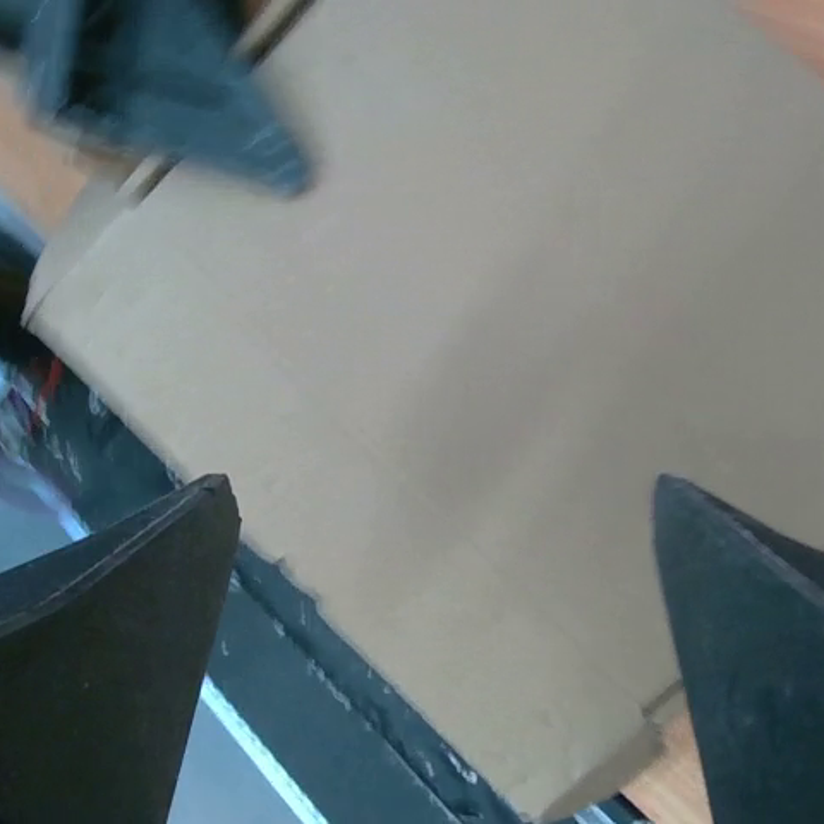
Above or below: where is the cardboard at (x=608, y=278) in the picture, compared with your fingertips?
The cardboard at (x=608, y=278) appears above the fingertips in the picture.

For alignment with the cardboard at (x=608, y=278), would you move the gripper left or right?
Right for the cardboard at (x=608, y=278).

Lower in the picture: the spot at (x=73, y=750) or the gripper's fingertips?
In the picture, the spot at (x=73, y=750) appears lower than the gripper's fingertips.

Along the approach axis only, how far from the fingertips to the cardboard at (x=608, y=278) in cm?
About 9.6 cm along the axis.

